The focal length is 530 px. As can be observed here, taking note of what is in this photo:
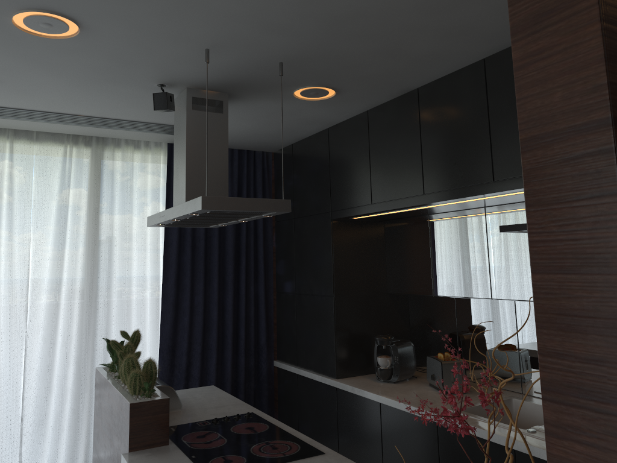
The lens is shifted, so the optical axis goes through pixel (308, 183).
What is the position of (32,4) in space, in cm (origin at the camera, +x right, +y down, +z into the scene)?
(-105, -68, 202)

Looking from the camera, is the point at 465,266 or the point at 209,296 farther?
the point at 209,296

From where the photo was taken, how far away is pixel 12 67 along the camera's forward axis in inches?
104

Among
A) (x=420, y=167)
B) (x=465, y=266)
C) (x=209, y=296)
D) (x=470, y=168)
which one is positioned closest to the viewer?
(x=470, y=168)

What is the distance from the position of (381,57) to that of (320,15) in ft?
1.82

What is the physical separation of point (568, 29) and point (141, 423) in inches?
94.4

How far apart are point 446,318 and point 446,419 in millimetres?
3155

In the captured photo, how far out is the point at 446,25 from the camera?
2.29 meters

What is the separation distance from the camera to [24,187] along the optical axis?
12.5 ft

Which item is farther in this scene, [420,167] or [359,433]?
[359,433]

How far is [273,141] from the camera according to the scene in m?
4.35

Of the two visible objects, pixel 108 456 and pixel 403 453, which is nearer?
pixel 108 456

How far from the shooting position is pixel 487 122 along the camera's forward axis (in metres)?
2.62

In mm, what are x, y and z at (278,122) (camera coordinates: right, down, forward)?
(-216, -438, 3770)

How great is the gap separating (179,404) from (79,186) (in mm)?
1871

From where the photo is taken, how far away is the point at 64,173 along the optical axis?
12.9 ft

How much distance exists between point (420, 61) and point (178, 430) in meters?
2.19

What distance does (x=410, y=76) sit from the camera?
292 centimetres

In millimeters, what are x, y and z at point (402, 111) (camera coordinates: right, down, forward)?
(564, -438, 3202)

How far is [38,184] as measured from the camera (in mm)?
3890

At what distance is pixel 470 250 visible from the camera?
10.8ft

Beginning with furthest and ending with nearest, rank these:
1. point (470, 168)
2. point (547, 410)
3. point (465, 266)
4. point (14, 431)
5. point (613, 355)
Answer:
point (14, 431) → point (465, 266) → point (470, 168) → point (547, 410) → point (613, 355)

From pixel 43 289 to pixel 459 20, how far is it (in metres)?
3.33
